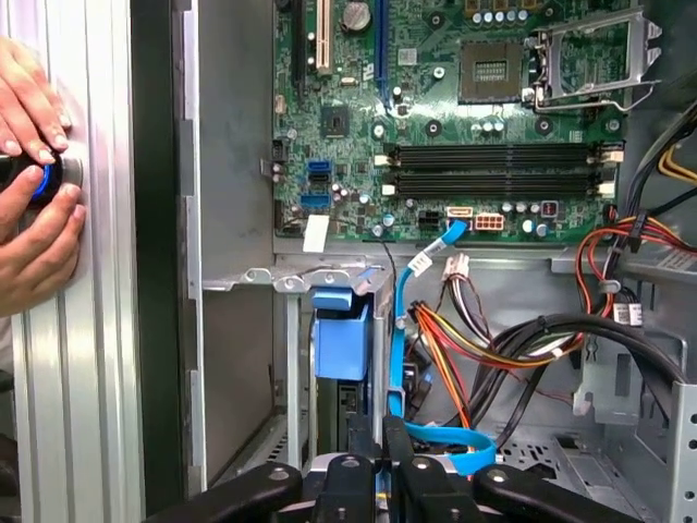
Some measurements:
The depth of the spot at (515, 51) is 293 mm.
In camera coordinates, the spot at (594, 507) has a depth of 94 mm.
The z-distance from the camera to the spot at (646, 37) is 257 mm.
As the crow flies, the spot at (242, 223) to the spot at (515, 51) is 221 mm.
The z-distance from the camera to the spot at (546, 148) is 291 mm.
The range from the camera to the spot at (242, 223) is 289 mm.
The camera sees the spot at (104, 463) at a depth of 403 mm.
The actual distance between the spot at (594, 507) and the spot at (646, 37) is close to 281 mm.
